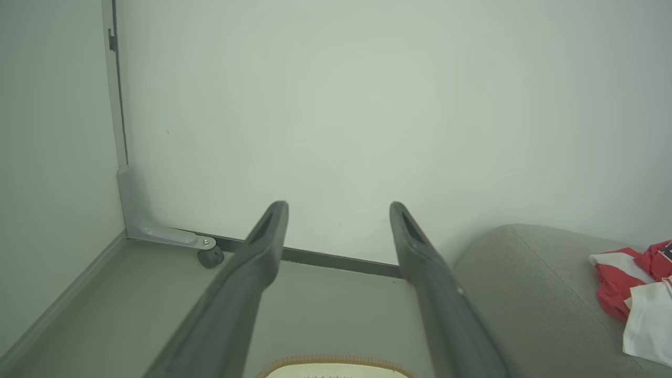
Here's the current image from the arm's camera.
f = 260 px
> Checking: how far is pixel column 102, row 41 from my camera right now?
Looks like 42 cm.
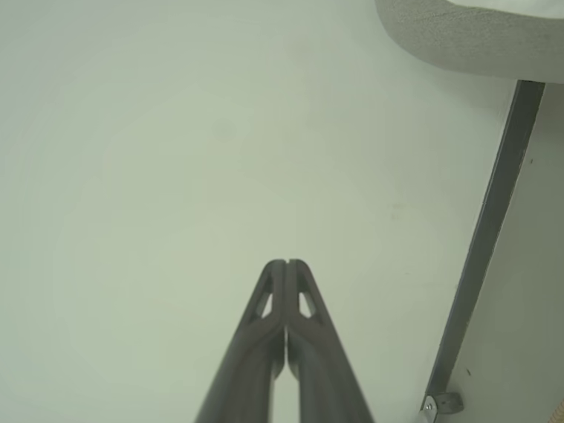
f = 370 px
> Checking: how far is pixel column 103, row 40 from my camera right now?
Looks like 37 cm.
